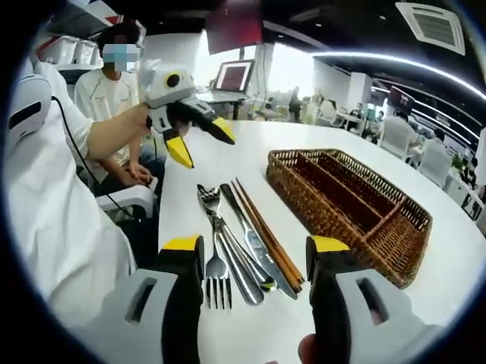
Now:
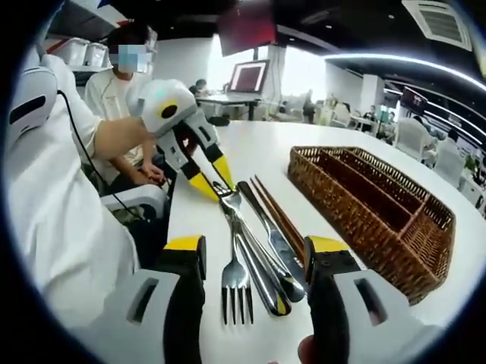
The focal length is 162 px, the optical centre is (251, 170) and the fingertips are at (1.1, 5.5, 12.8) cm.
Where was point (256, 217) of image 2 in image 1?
[235, 217]
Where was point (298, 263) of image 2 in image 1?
[269, 259]
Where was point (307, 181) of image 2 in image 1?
[283, 183]
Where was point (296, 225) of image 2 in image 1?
[269, 225]
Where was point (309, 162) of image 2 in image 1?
[284, 166]
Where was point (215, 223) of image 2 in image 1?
[199, 222]
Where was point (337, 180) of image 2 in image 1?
[310, 184]
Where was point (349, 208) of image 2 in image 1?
[319, 211]
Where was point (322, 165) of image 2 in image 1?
[300, 167]
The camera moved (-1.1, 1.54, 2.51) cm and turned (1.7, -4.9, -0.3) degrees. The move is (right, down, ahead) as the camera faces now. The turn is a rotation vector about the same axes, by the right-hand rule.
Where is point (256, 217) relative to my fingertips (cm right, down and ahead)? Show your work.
Match in image 1: (235, 217)
Lens distortion: small
Without the rotation = (235, 217) rotated by (-1.7, 4.9, 0.3) degrees = (249, 222)
Shift in x = 249 - 256 = -7 px, too small to triangulate
Depth ≈ 20.3 cm
Right of the camera ≈ 0.6 cm
Down from the camera ≈ 6.1 cm
Offset = (right, down, depth) - fingertips = (0.6, 6.1, 20.3) - (1.1, 5.5, 12.8) = (-0.5, 0.6, 7.5) cm
Would closing now pinch that exact spot? no
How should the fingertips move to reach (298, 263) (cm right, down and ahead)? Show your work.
Match in image 1: (269, 259)
Lens distortion: too large to triangulate
Depth ≈ 14.1 cm
Right of the camera ≈ 4.8 cm
Down from the camera ≈ 9.6 cm
Offset = (right, down, depth) - fingertips = (4.8, 9.6, 14.1) - (1.1, 5.5, 12.8) = (3.7, 4.1, 1.3) cm
Would closing now pinch that exact spot? no
